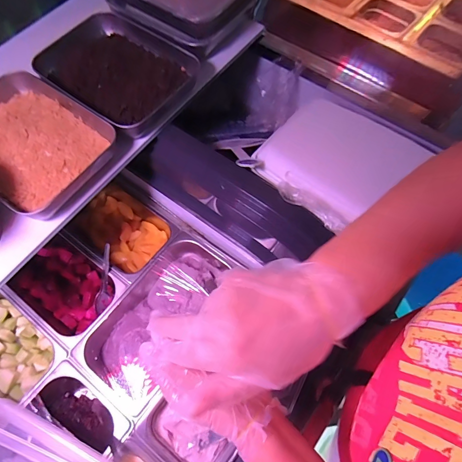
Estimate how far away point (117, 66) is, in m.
0.516
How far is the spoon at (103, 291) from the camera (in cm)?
62.4
